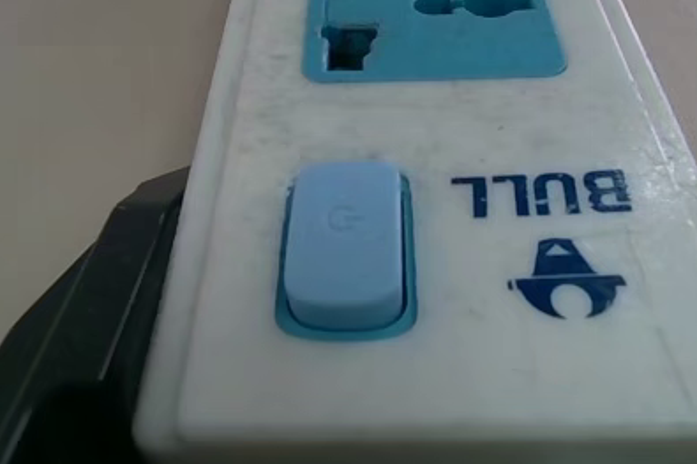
Before I do anything, I need to know how wide the blue switch at (x=344, y=249) is. Answer in metres. Reply in plain English. -> Close to 0.013m.
How far is the blue switch at (x=344, y=249) from where the picture was taken? Answer in metres. Reply in plain English. -> That's 0.065m.
